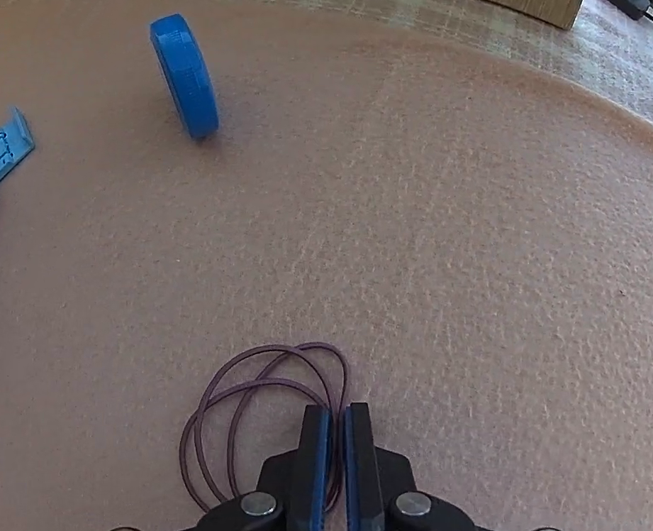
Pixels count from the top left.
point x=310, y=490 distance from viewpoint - 3 inches
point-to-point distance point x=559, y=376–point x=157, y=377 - 5 inches
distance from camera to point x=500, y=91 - 7 inches
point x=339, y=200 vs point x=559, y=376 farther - point x=339, y=200
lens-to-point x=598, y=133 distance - 6 inches
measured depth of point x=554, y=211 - 6 inches
